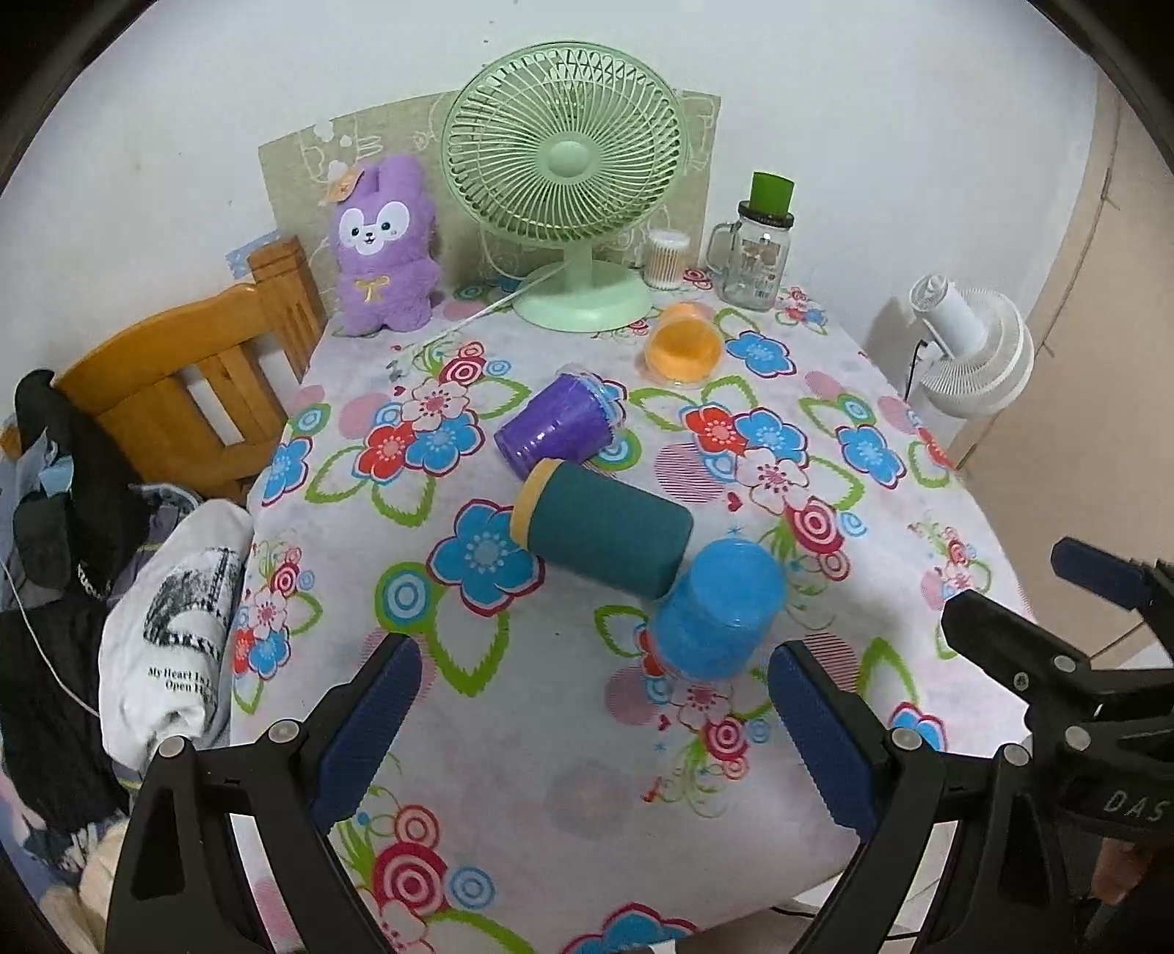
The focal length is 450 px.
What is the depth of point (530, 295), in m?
0.50
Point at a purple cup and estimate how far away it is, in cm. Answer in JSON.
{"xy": [556, 428], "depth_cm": 32.0}
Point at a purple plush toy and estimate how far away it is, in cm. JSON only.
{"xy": [382, 243], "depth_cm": 41.0}
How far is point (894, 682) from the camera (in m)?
0.26
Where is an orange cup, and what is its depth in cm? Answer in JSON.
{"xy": [683, 343], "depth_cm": 41.9}
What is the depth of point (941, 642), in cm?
27.5
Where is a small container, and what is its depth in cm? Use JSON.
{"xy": [665, 257], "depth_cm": 52.0}
